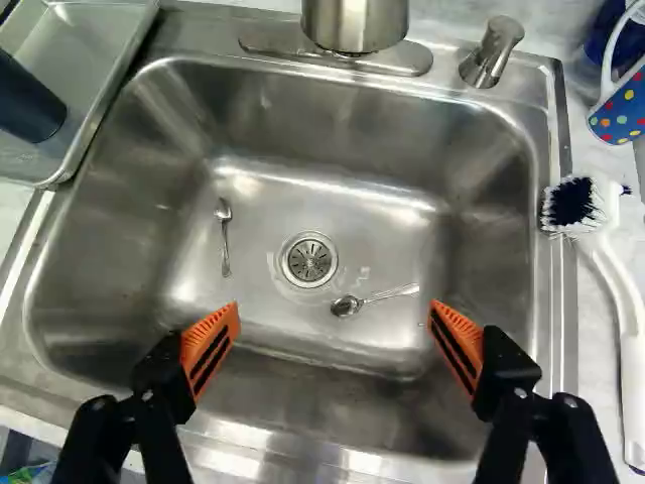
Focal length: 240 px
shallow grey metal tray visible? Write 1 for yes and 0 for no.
1

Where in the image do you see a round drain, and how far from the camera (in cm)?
(308, 258), 48 cm

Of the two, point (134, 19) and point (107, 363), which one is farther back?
point (134, 19)

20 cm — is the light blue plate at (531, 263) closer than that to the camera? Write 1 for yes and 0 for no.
This photo doesn't show any light blue plate.

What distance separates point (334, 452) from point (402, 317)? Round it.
27 cm

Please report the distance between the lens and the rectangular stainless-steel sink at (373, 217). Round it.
49 cm

